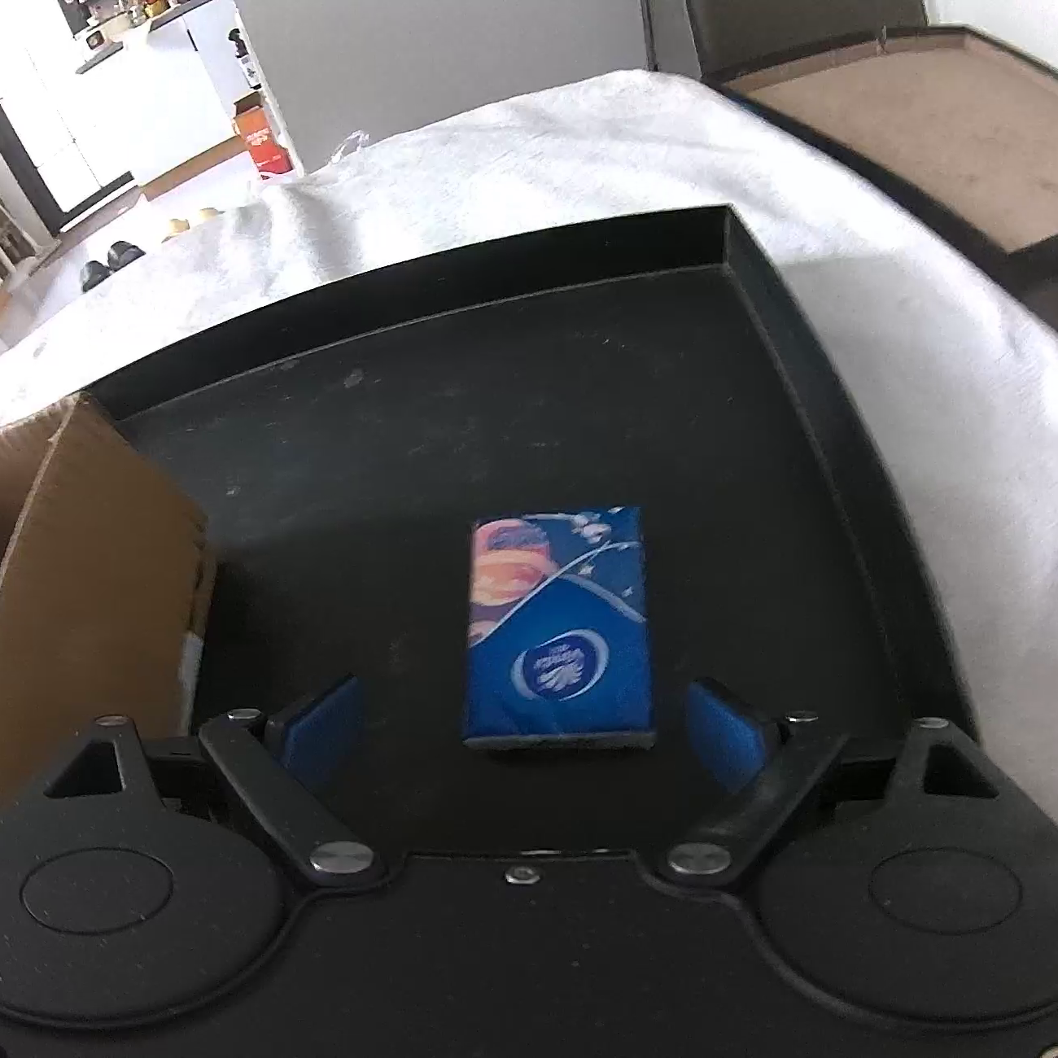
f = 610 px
Toward the black tray at (x=841, y=456) in the image: is the blue tissue packet moved up or down?

Up.

To bring the black tray at (x=841, y=456) to the blue tissue packet, is the motion to the right or to the left in the image?

Left.

Is the blue tissue packet narrow enough to fit between fingers that open to 10 cm?

Yes.

